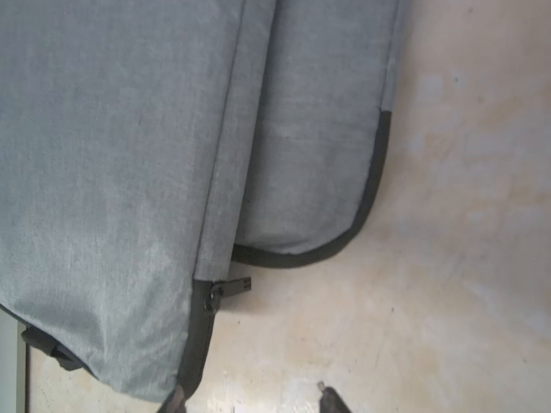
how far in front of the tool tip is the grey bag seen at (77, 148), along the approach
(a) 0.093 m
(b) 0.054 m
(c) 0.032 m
(a) 0.093 m
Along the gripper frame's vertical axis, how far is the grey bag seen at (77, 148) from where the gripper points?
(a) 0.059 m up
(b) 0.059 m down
(a) 0.059 m up
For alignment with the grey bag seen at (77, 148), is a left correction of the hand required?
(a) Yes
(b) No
(a) Yes
